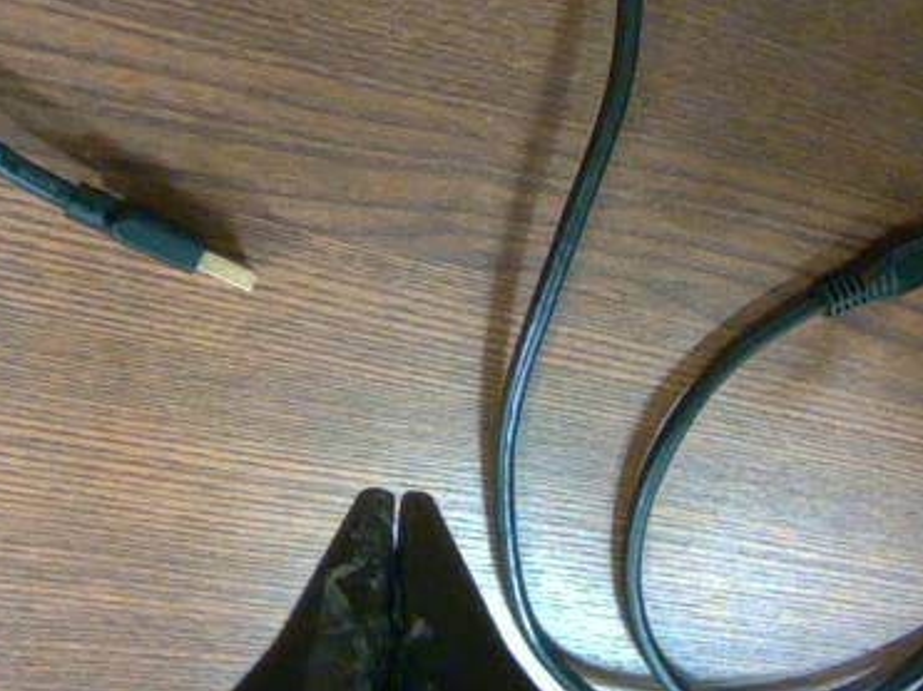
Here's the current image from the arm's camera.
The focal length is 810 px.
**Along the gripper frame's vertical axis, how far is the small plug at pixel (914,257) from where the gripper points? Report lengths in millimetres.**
down: 25

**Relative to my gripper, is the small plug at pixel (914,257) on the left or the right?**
right

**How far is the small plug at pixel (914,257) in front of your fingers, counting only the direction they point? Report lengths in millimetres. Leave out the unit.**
123

